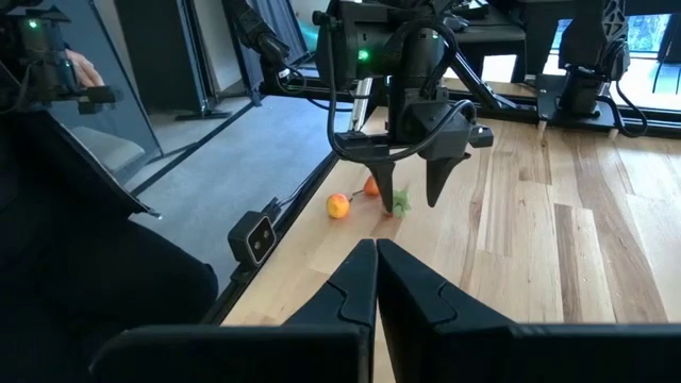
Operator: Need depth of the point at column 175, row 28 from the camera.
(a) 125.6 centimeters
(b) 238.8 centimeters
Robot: b
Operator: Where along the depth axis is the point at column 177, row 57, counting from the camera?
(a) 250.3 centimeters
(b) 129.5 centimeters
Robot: a
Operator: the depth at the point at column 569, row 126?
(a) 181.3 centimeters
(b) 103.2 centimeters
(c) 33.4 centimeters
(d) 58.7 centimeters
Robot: d
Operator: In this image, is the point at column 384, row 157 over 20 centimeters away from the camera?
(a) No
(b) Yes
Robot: b
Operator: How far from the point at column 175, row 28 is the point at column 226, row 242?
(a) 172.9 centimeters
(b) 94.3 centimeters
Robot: a
